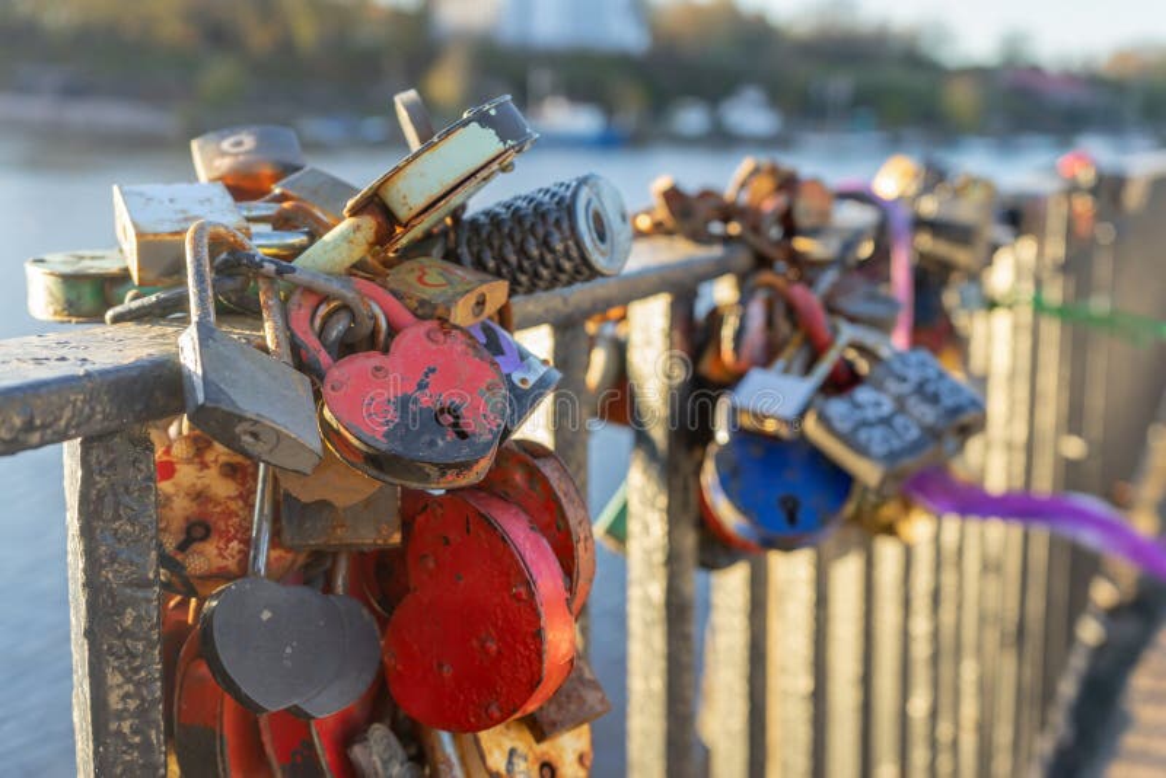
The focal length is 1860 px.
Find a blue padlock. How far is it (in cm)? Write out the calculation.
Position in the image: (771, 493)
Edges: (700, 480), (846, 503)
Apparent size = √((846 - 700)² + (503 - 480)²) = 148 px
True size ≈ 6.8 cm
Distance = focal length · true size / apparent size = 1860 · 6.8 / 148 = 85.5 cm
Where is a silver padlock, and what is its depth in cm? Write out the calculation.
Position in the image: (242, 376)
Edges: (187, 236), (289, 469)
Apparent size = √((289 - 187)² + (469 - 236)²) = 254 px
True size ≈ 6.8 cm
Distance = focal length · true size / apparent size = 1860 · 6.8 / 254 = 49.8 cm
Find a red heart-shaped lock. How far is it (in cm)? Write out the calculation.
Position in the image: (477, 615)
Edges: (471, 729), (483, 493)
Apparent size = √((483 - 471)² + (729 - 493)²) = 236 px
True size ≈ 7.5 cm
Distance = focal length · true size / apparent size = 1860 · 7.5 / 236 = 59.1 cm
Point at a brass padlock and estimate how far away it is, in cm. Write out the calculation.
Position in the image: (424, 187)
Edges: (311, 268), (521, 114)
Apparent size = √((521 - 311)² + (268 - 114)²) = 260 px
True size ≈ 8.0 cm
Distance = focal length · true size / apparent size = 1860 · 8.0 / 260 = 57.2 cm
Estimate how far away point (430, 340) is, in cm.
56.4
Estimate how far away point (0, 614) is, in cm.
62.1
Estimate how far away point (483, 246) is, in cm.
64.7
